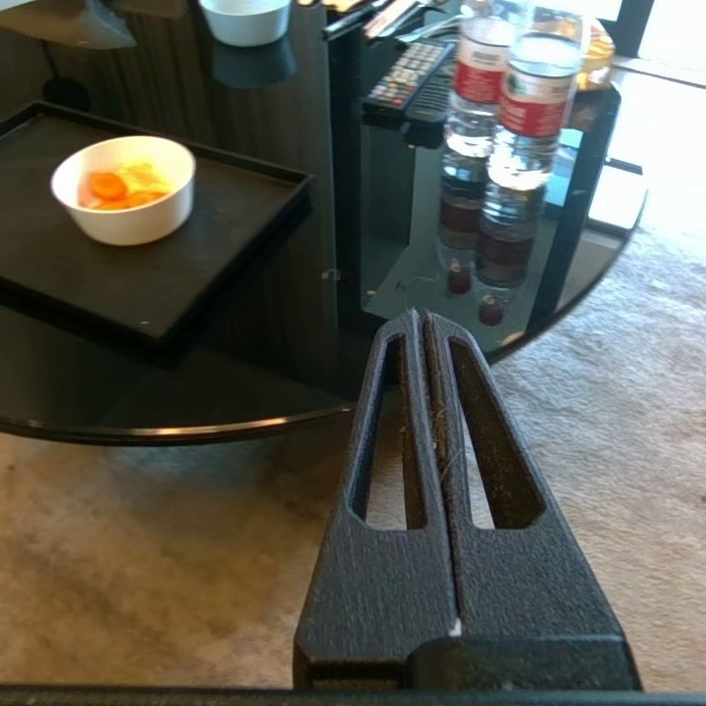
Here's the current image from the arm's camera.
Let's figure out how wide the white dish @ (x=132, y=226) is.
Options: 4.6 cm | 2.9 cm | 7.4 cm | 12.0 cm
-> 12.0 cm
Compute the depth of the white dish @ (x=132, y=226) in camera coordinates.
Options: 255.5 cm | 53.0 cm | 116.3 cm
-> 53.0 cm
